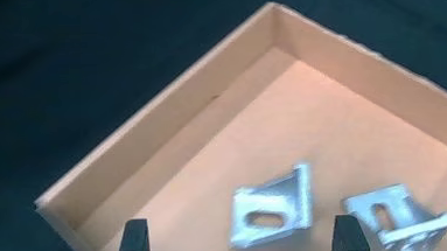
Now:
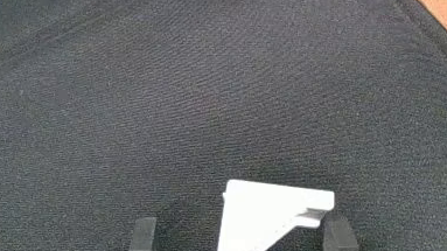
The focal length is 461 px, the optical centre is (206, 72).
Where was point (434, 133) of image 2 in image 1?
out of view
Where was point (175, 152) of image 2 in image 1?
out of view
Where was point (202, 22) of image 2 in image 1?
out of view
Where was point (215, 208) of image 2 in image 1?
out of view
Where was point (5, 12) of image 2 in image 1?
out of view
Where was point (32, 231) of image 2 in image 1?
out of view
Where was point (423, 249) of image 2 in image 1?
out of view
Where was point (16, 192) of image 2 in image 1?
out of view
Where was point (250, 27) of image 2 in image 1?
out of view
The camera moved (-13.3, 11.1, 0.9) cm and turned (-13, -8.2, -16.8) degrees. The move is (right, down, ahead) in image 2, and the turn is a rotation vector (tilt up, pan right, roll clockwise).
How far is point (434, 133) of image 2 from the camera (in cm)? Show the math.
Match in image 1: out of view, so can't triangulate
Depth: about 21.3 cm
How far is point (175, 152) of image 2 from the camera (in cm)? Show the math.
Match in image 1: out of view, so can't triangulate
Depth: about 21.3 cm
